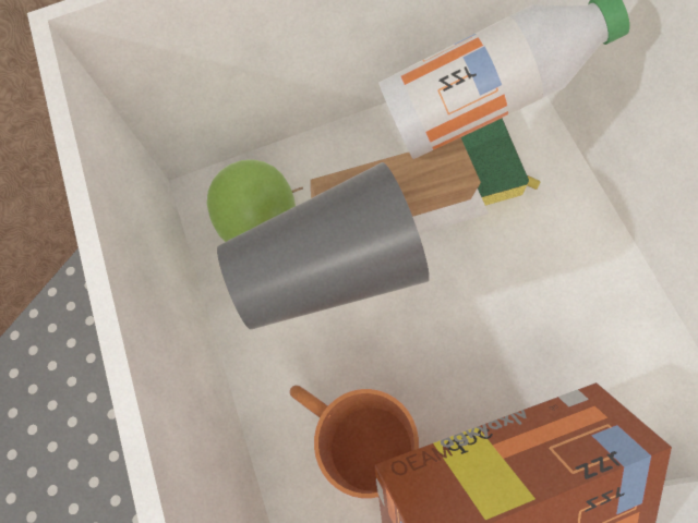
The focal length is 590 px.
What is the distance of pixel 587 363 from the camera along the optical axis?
492 mm

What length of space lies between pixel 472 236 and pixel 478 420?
16.2cm

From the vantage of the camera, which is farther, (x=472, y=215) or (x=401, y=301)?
(x=401, y=301)

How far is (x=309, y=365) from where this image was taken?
0.509 m

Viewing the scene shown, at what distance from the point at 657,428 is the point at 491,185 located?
23.9 cm

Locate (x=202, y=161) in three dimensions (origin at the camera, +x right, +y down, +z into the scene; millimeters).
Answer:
(-142, -97, 574)

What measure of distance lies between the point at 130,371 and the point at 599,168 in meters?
0.437

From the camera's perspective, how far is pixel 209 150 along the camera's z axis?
1.846 feet

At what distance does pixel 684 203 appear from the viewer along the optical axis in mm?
439

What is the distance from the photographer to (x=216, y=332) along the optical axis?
525mm

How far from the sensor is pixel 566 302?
0.511 meters

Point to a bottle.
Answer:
(497,71)

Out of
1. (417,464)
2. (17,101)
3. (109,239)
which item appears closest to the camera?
(109,239)

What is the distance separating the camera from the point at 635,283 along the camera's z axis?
512 millimetres

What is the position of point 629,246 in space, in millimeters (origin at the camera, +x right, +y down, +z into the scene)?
(248, -13, 524)

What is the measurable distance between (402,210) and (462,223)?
22.0 centimetres

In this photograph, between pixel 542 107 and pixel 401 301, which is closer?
pixel 401 301

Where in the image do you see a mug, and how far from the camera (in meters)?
(358,436), 0.482 meters

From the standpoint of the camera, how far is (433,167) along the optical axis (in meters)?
0.423

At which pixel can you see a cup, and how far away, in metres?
(325,252), 0.339 metres
